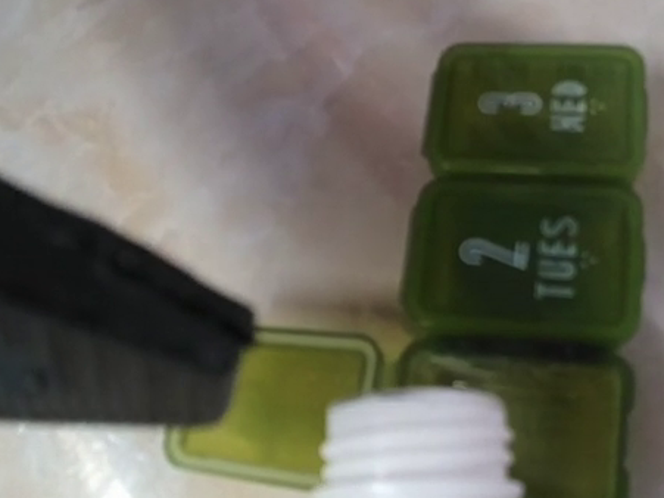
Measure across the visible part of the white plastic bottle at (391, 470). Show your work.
Physical span ≈ 2.1 cm
Endpoints: (324, 470), (507, 470)
Apparent span = 507 − 324 = 183 px
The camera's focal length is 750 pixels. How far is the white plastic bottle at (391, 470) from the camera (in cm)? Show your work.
Depth = focal length × physical span ÷ apparent span = 750 × 2.1 ÷ 183 = 8.6 cm
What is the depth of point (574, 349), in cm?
12.1
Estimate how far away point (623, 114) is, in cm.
13.3
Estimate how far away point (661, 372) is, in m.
0.14
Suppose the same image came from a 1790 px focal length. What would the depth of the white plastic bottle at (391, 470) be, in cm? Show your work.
Depth = focal length × physical span ÷ apparent span = 1790 × 2.1 ÷ 183 = 20.5 cm
